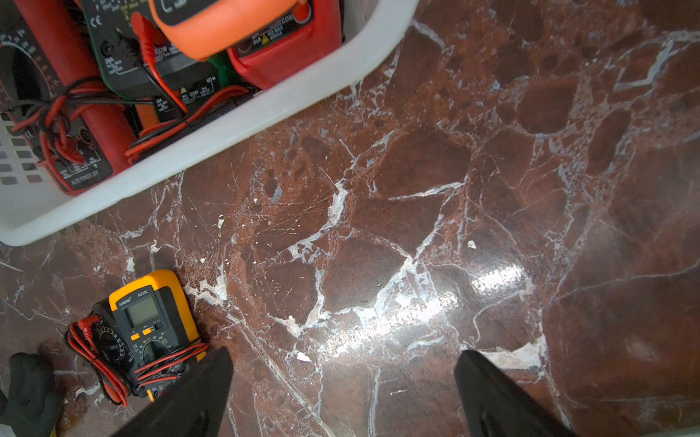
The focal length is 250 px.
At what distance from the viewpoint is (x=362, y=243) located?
8.77 inches

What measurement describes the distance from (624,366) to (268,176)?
1.046 feet

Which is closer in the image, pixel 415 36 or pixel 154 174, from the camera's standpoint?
pixel 154 174

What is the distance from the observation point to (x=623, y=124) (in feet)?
0.52

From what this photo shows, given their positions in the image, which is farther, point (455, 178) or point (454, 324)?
point (454, 324)

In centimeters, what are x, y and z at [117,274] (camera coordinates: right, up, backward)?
(-29.7, -6.7, -32.5)

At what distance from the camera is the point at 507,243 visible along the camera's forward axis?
0.622 ft

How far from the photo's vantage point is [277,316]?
26.3cm

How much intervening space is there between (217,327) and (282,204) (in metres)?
0.17

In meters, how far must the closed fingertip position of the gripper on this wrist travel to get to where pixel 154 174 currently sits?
0.14

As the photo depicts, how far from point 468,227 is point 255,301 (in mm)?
222

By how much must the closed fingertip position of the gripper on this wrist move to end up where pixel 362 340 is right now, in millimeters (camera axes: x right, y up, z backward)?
(20, -59, -145)

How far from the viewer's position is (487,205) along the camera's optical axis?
0.620 feet

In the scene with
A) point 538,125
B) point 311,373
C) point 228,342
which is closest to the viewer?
point 538,125

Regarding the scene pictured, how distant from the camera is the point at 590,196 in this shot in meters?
0.17

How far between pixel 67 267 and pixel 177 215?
23.2 cm

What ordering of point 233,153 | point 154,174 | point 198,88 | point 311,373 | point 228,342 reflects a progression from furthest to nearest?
1. point 228,342
2. point 311,373
3. point 233,153
4. point 198,88
5. point 154,174

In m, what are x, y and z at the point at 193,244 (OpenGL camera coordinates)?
(-0.168, -0.027, -0.279)

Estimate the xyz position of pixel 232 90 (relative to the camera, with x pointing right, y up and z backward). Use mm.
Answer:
(-81, 89, -182)

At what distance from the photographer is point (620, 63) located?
15.4 cm

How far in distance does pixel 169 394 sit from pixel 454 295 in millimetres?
200

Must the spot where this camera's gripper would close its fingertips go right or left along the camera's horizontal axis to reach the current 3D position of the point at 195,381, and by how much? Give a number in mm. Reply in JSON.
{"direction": "left", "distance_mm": 45}

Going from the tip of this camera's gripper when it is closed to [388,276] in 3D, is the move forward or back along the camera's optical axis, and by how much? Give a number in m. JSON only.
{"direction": "forward", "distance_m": 0.126}

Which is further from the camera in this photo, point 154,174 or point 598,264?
point 598,264

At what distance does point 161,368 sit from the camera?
0.838ft

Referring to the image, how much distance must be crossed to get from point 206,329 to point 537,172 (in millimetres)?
362

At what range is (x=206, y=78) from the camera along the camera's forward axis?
0.19 m
